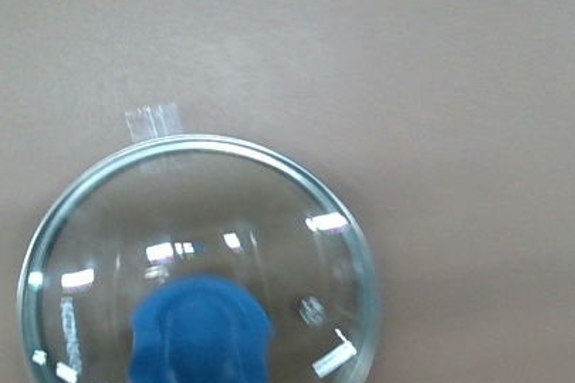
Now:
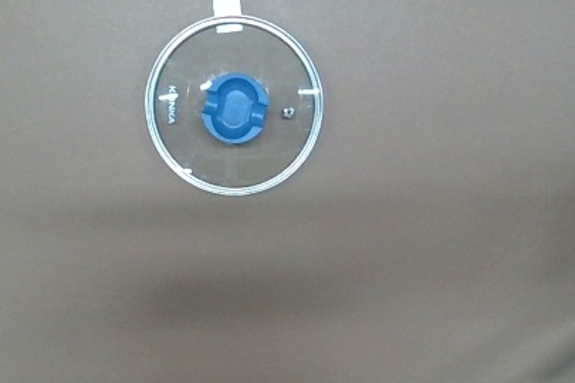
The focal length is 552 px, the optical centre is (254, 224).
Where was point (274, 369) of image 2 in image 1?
out of view
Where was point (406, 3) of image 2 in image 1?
[503, 59]
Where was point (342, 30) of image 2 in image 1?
[388, 130]
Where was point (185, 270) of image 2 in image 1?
out of view
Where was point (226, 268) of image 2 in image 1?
out of view
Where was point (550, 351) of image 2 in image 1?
out of view
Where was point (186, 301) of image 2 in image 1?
out of view
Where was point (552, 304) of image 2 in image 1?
out of view
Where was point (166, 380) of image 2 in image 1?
out of view
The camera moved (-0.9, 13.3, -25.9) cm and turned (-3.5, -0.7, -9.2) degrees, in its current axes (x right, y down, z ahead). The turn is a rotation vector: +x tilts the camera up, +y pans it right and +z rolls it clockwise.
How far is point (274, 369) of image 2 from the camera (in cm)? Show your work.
Match in image 1: out of view, so can't triangulate
Depth: about 60.6 cm
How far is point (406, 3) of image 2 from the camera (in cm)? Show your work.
Match in image 1: (503, 59)
Lens distortion: small
Corrected for the turn = (503, 59) rotated by (3.5, 0.7, 9.2) degrees = (542, 65)
Parallax in x = 542 - 406 = 136 px
Pixels from centre = 542 - 254 = 288 px
Depth = (focal length * move right - pixels from centre * move ahead) / parallax = (552 * (-0.9) - 288 * (-25.9)) / 136 = (-496.8 - (-7459.2)) / 136 = 6962.4 / 136 = 51.2 cm
